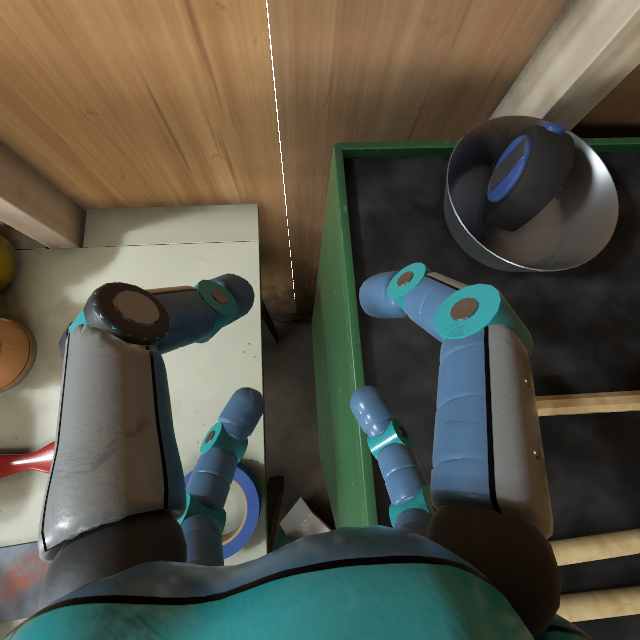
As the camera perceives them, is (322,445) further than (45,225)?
Yes

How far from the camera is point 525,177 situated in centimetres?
24.2

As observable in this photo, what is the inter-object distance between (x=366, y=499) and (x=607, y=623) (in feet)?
0.658

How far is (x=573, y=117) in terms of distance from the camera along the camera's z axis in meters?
0.300

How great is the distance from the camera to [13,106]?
0.323 metres

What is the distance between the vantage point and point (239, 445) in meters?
0.124

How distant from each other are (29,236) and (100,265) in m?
0.091

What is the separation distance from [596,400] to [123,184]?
23.65 inches

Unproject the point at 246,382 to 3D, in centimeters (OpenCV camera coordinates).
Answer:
(-10.6, 9.0, 45.0)

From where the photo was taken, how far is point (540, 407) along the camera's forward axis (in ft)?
0.810

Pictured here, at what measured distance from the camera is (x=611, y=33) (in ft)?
0.758

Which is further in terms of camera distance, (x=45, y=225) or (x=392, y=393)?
(x=45, y=225)

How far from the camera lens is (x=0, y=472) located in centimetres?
39.6

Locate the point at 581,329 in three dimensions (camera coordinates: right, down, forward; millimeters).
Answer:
(236, 9, 282)

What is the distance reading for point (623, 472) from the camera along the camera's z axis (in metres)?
0.256

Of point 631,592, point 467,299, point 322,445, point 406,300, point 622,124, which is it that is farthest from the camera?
point 322,445

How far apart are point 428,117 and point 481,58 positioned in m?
0.073

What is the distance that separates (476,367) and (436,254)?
0.259 m

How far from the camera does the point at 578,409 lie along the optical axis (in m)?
0.247

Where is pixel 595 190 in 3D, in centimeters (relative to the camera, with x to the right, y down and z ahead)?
(24.6, -11.6, 27.9)

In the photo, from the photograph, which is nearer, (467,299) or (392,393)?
(467,299)

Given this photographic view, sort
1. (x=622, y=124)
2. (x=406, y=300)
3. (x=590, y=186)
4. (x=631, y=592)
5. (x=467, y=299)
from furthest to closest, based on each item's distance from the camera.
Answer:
(x=622, y=124) → (x=590, y=186) → (x=631, y=592) → (x=406, y=300) → (x=467, y=299)

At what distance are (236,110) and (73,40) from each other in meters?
0.142
